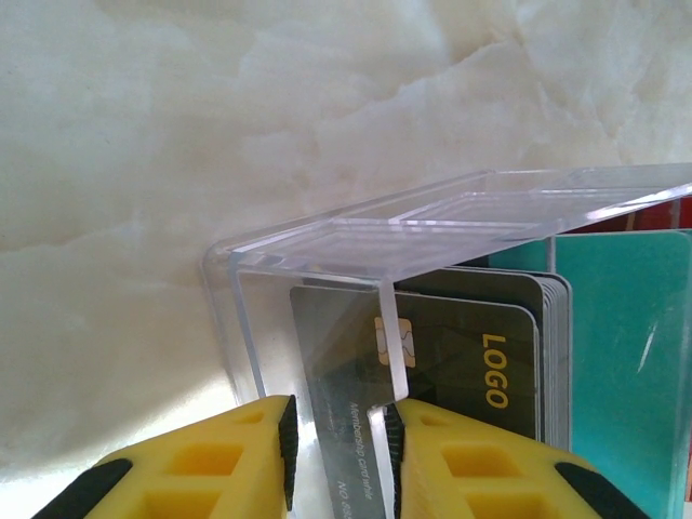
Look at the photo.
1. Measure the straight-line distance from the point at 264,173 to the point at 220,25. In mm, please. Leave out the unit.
32
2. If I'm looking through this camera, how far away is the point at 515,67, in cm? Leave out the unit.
13.7
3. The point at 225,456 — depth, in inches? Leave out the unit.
2.8
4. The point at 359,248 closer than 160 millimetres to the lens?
Yes
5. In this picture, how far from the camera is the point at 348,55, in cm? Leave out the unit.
10.7
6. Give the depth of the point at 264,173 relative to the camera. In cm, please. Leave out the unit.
10.1
